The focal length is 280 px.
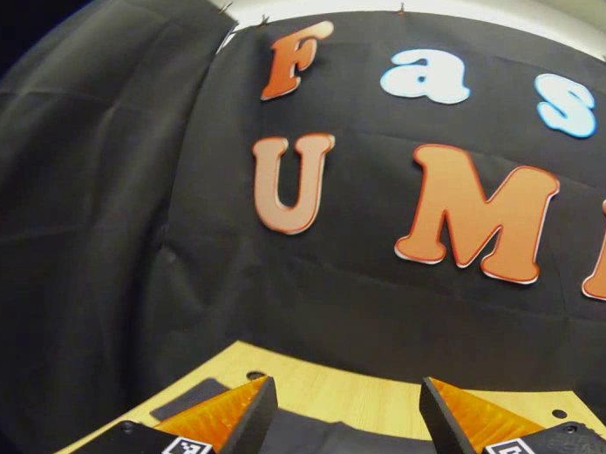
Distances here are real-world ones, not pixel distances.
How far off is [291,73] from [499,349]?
1.14 m

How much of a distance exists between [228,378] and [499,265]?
727 millimetres

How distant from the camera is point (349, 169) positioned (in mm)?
703

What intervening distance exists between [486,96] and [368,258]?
59.3cm

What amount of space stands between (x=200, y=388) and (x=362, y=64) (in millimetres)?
1066

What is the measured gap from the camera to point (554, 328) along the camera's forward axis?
443mm

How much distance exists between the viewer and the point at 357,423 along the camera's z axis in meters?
0.43

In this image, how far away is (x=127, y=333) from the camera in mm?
763

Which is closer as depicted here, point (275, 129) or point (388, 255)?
point (388, 255)

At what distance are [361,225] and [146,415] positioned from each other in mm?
703

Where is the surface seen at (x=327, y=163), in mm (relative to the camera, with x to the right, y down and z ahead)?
(61, -197, 738)

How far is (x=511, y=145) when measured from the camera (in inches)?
20.22

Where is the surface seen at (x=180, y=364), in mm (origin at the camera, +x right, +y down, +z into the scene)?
(-498, 568, 878)

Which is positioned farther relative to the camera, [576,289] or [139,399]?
[139,399]

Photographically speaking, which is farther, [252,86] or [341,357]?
[252,86]

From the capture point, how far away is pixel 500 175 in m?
0.52

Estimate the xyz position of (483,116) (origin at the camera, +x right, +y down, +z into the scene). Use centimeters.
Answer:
(42.9, -33.9, 54.4)

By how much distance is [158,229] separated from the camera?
897 mm

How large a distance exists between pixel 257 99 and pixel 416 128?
1.832 ft

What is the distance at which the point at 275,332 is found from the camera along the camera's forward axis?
33.69 inches

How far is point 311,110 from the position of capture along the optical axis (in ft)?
2.56
